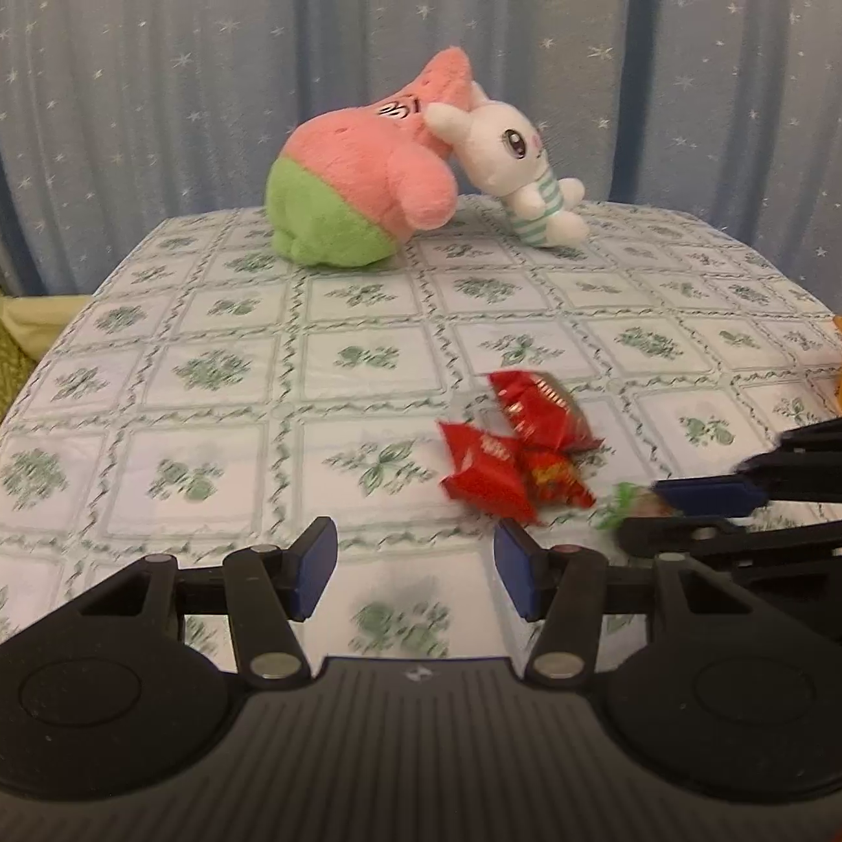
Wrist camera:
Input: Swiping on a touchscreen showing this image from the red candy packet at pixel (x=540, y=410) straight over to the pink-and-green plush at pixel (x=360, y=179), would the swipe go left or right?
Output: Left.
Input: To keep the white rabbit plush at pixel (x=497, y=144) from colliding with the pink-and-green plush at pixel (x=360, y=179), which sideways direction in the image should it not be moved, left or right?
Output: Left.
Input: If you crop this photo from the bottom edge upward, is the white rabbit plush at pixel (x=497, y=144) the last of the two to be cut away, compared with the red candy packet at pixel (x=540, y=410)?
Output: Yes.
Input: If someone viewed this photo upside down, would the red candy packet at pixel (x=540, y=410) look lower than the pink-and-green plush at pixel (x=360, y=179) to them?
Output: No.
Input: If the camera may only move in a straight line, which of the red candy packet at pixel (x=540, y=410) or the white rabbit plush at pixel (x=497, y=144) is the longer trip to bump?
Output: The white rabbit plush.
